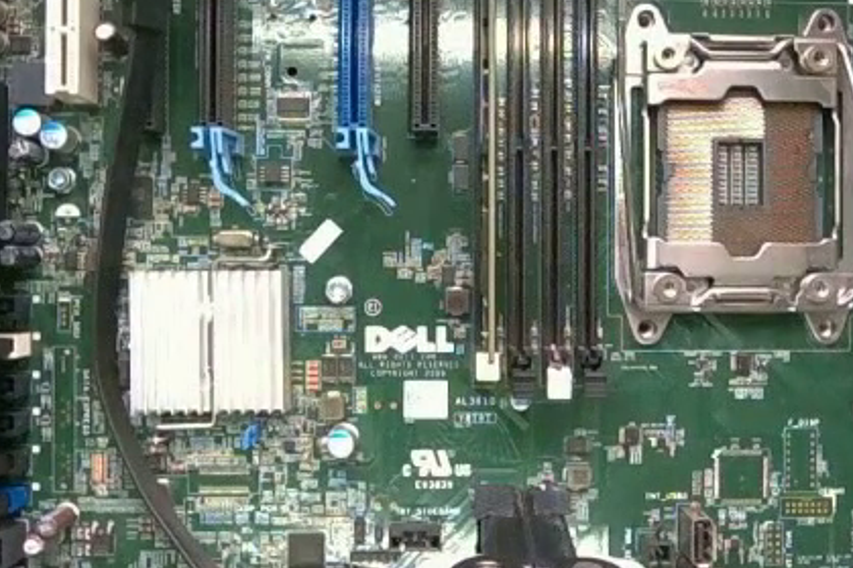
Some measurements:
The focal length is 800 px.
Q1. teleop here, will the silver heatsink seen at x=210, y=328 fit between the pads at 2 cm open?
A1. nope

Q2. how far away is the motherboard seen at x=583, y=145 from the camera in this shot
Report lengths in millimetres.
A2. The camera is separated from the motherboard seen at x=583, y=145 by 239 mm.

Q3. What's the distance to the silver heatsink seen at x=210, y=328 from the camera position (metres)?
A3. The silver heatsink seen at x=210, y=328 appears at a camera distance of 0.231 m.

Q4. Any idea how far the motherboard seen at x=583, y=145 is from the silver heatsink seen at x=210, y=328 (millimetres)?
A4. Straight-line distance, the motherboard seen at x=583, y=145 to the silver heatsink seen at x=210, y=328: 121 mm.

